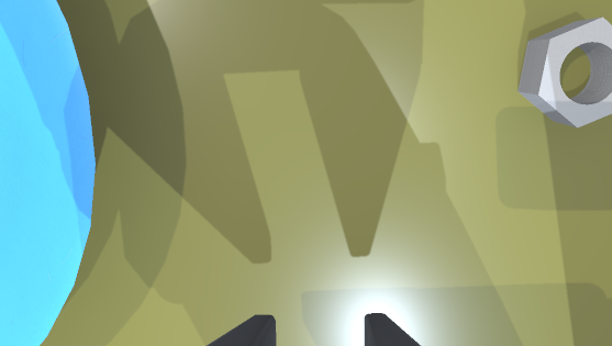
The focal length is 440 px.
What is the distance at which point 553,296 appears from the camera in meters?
0.139

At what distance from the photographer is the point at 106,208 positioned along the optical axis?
0.140 meters

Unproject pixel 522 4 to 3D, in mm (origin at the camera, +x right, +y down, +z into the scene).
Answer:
(62, -48, 117)

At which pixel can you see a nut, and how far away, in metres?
(604, 74), 0.114 metres

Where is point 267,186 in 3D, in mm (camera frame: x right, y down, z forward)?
(-11, 4, 135)

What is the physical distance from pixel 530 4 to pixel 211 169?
0.344 ft

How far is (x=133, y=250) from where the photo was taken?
143 mm

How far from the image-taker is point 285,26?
123 millimetres

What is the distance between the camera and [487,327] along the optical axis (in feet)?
0.470

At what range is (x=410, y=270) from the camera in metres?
0.140

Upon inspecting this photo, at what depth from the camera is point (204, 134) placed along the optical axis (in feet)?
0.434

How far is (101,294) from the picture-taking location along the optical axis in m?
0.147
